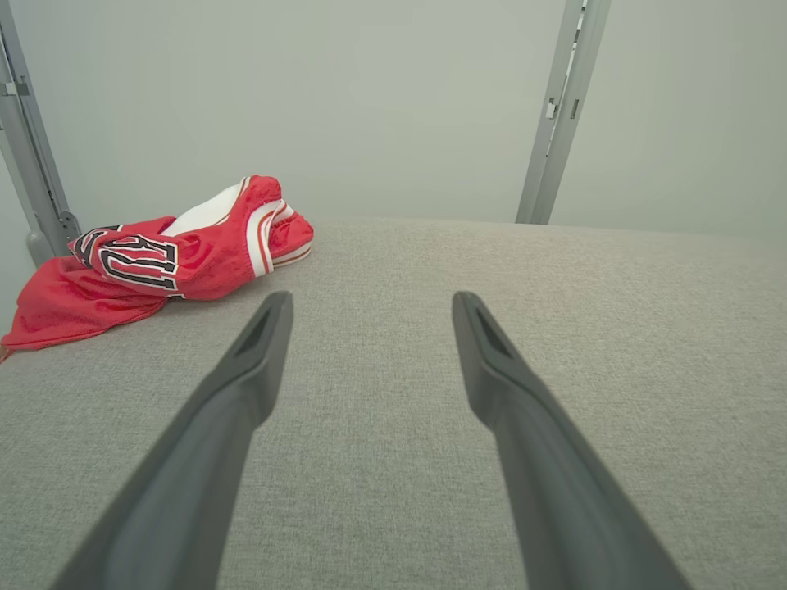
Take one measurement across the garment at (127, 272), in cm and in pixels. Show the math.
True size ≈ 26.4 cm
Endpoints: (17, 310), (299, 215)
Size in pixels = √((299 - 17)² + (310 - 215)²) = 298 px
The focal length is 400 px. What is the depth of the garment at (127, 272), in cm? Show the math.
Depth = focal length · true size / size in pixels = 400 · 26.4 / 298 = 35.4 cm
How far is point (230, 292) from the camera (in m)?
0.363
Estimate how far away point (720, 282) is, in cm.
40.1
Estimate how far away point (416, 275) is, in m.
0.390
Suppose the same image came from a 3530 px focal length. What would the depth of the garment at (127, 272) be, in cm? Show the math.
Depth = focal length · true size / size in pixels = 3530 · 26.4 / 298 = 312.7 cm
